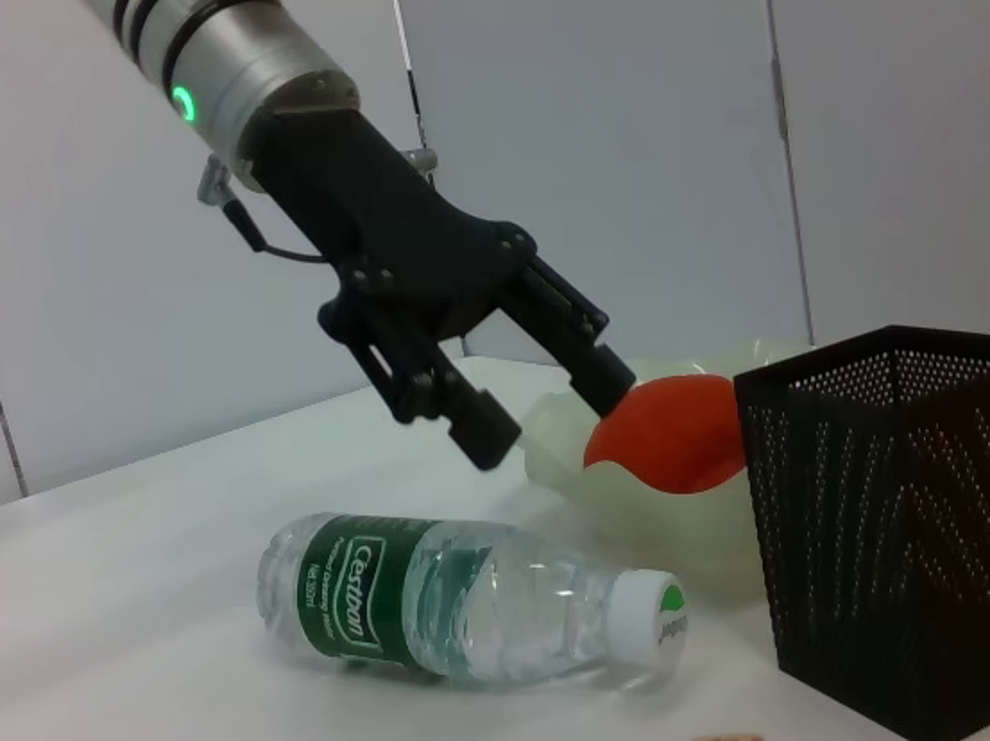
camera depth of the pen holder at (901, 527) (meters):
0.31
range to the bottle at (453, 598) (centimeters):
37
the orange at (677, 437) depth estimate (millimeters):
509
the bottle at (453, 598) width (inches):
2
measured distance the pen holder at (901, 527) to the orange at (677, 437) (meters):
0.20
